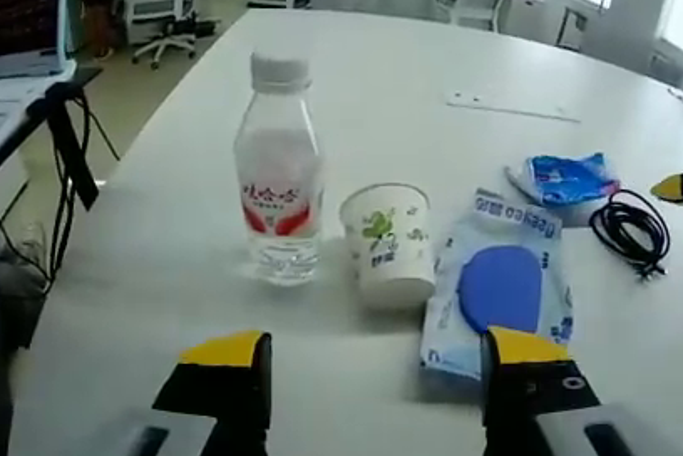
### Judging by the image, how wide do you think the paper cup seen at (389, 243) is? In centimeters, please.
5.8 cm

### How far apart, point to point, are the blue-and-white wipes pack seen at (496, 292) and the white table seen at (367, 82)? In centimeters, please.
41.2 cm

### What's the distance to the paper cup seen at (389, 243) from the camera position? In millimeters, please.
236 mm

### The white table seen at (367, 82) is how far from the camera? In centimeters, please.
57.1 cm

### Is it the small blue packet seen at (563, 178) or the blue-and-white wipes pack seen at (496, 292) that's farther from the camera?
the small blue packet

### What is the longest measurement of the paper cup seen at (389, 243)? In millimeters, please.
94 mm

